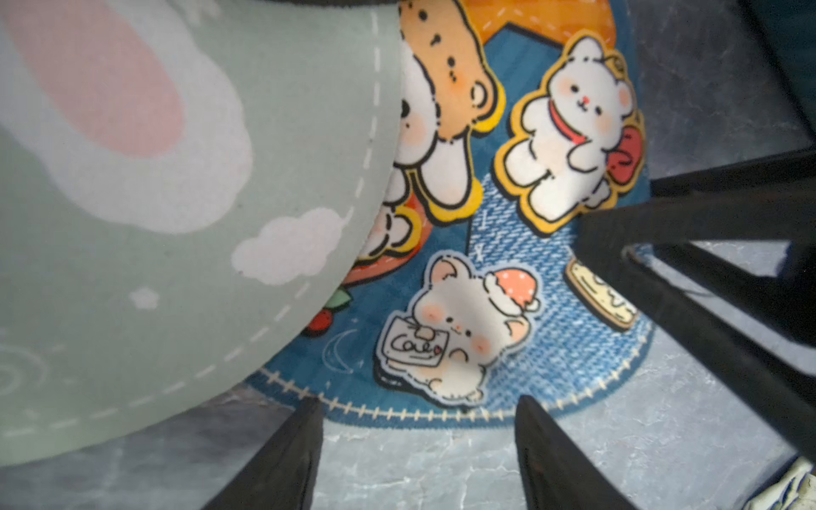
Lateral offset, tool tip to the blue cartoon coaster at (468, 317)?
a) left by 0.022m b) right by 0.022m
b
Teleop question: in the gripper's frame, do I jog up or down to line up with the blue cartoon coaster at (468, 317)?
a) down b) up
b
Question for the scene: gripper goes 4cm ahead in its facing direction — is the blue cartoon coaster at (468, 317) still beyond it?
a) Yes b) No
b
